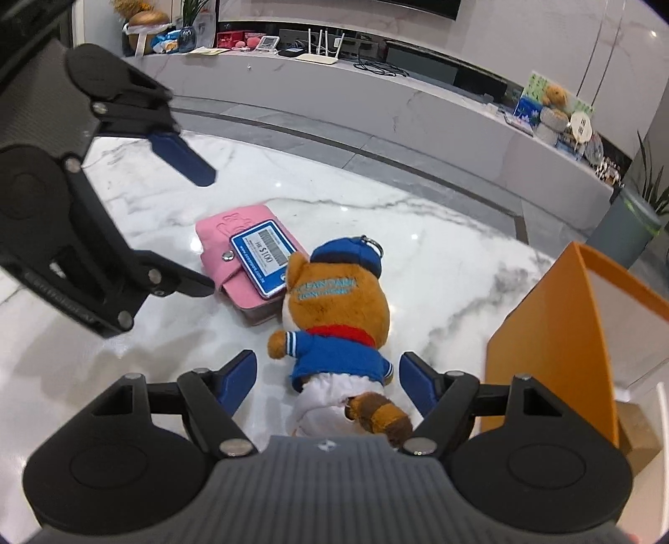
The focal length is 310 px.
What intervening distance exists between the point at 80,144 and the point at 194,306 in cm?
14.2

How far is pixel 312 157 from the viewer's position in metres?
1.16

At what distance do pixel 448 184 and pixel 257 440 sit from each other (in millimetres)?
1252

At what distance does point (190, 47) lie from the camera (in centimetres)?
142.2

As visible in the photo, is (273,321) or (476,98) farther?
(476,98)

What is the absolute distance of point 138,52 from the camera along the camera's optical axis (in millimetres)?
1406

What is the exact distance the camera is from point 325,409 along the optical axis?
0.390ft

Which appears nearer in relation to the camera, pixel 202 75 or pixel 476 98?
pixel 476 98

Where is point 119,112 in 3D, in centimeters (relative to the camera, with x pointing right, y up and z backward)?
(-10.7, 8.3, -11.5)

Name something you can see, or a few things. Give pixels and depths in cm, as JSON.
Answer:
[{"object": "orange box", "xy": [548, 347], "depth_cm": 13.8}, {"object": "long low white cabinet", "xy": [376, 96], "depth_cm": 125.0}, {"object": "blue price tag", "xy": [263, 250], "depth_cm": 21.1}, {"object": "plush bear", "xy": [338, 317], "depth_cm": 16.1}, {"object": "pink wallet", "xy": [234, 260], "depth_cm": 21.0}]

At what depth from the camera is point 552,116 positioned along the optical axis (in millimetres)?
1019

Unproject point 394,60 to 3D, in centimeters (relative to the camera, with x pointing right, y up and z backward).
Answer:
(32.8, 111.6, -130.7)

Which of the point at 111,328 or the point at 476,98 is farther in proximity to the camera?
the point at 476,98

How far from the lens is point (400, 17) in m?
1.10

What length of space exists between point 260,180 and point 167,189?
0.10 meters

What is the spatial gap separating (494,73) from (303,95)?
38.09 inches

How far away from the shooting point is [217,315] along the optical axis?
20.7 cm

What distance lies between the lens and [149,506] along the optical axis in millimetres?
35
